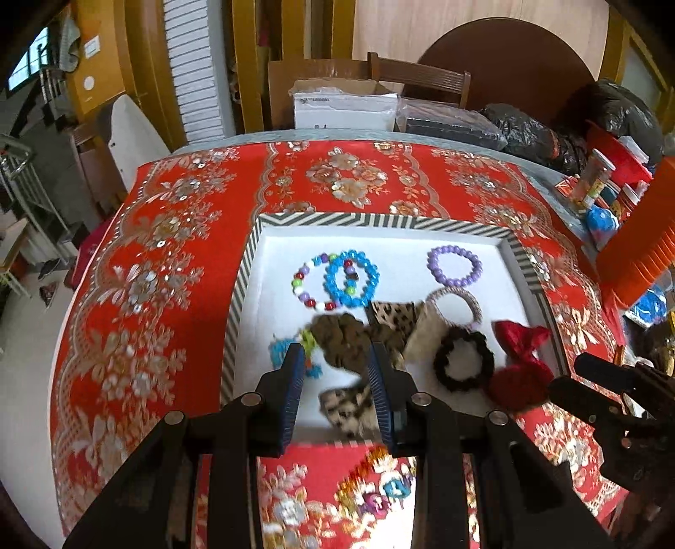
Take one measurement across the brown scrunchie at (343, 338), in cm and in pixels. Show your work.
Actual size ~ 4.2 cm
Edge pixels: (346, 368), (361, 322)
Size in the image = sqrt((361 - 346)**2 + (368 - 322)**2) = 48 px
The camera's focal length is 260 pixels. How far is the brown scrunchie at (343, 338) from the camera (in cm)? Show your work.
Distance from the camera = focal length * actual size / size in the image = 260 * 4.2 / 48 = 22.8 cm
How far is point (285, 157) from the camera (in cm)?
42.0
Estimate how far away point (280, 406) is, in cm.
8.1
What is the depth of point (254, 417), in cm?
7.5
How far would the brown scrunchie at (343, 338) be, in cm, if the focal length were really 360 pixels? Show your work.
Distance from the camera = focal length * actual size / size in the image = 360 * 4.2 / 48 = 31.5 cm
